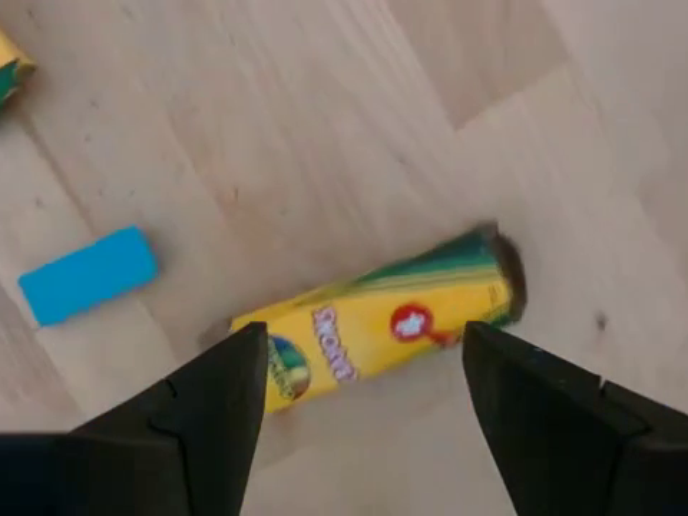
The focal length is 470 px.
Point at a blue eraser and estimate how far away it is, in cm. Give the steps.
Position in the image: (89, 275)
Endpoints: (29, 305), (153, 248)
Size in the image = sqrt((153 - 29)^2 + (305 - 248)^2) = 136 px
True size ≈ 5.4 cm
Depth = focal length * true size / size in the image = 470 * 5.4 / 136 = 18.7 cm
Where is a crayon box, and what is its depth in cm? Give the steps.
Position in the image: (383, 333)
Endpoints: (368, 273), (402, 363)
Size in the image = sqrt((402 - 368)^2 + (363 - 273)^2) = 96 px
True size ≈ 3.4 cm
Depth = focal length * true size / size in the image = 470 * 3.4 / 96 = 16.6 cm
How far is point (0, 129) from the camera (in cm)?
18.3
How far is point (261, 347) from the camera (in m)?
0.10
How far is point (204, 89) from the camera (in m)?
0.18
